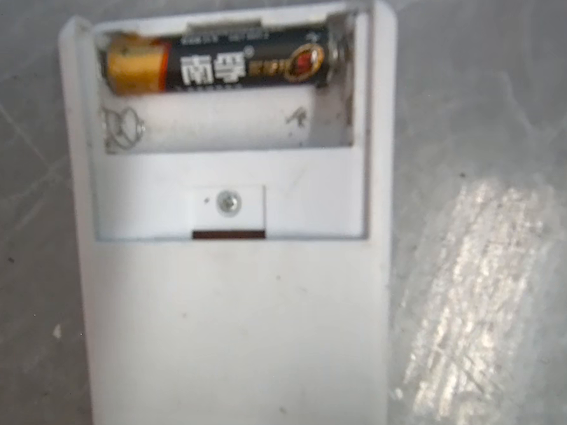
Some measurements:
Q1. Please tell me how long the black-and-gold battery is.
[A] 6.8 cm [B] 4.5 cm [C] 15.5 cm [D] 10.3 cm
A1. [B]

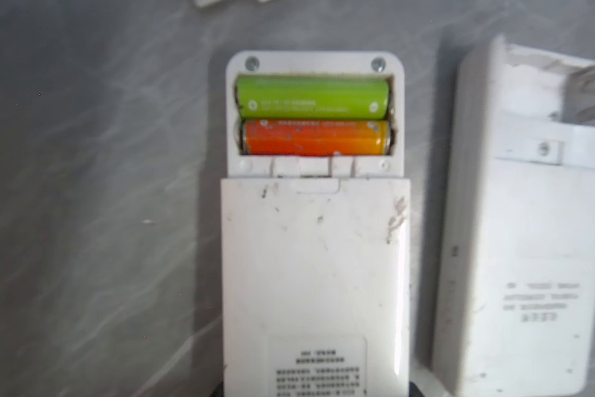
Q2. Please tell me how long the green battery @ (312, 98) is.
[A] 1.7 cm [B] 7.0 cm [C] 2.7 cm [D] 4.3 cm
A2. [D]

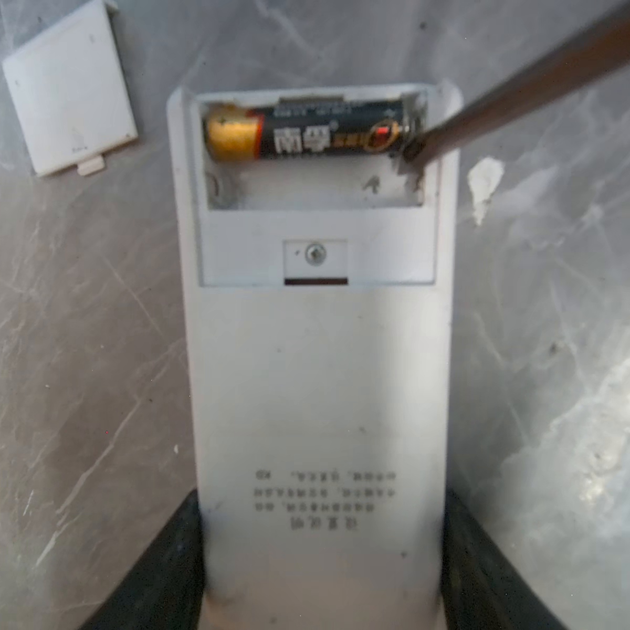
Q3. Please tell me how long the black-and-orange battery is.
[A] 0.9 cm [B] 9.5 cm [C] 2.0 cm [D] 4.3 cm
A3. [D]

